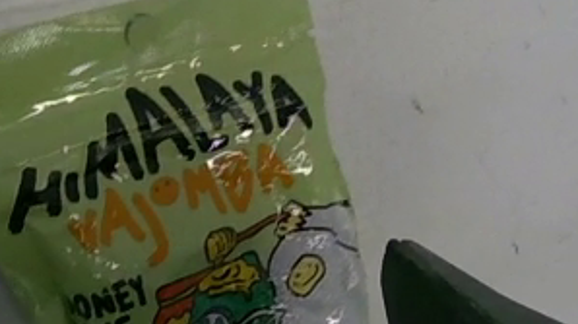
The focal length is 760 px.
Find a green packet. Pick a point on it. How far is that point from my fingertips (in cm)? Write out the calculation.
Where the fingertips would meet: at (170, 253), depth ≈ 14.8 cm
Green packet: at (142, 152), depth ≈ 16.3 cm
Ahead = object depth − fingertip depth = 16.3 − 14.8 = 1.5 cm
Right of the fingertips ≈ -0.7 cm
Down from the fingertips ≈ -1.9 cm
Total distance = √(ahead² + right² + down²) = √(1.5² + (-0.7)² + (-1.9)²) = 2.5 cm
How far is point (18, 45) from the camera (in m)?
0.154
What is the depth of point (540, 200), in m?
0.213
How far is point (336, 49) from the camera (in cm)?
18.5
